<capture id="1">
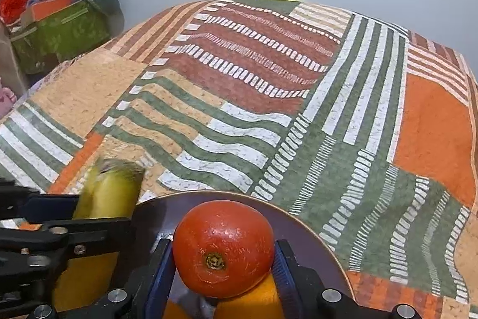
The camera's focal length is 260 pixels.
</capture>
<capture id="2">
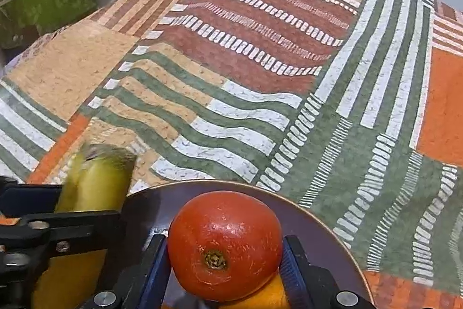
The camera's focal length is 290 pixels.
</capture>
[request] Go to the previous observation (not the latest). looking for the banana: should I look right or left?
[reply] left
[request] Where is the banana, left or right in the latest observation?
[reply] left
